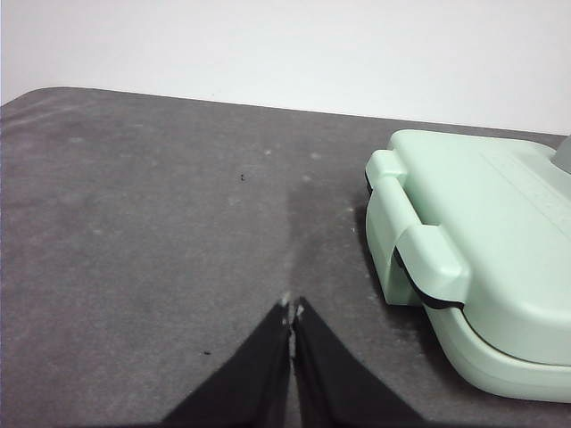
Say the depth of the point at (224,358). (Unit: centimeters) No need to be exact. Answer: 25 cm.
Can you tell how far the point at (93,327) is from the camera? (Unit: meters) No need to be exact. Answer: 0.26 m.
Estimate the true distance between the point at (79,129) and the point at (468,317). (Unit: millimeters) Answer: 505 mm.
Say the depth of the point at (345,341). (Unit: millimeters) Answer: 271 mm.
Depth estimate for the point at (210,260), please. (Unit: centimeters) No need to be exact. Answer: 33 cm.
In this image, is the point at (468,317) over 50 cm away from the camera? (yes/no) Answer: No.
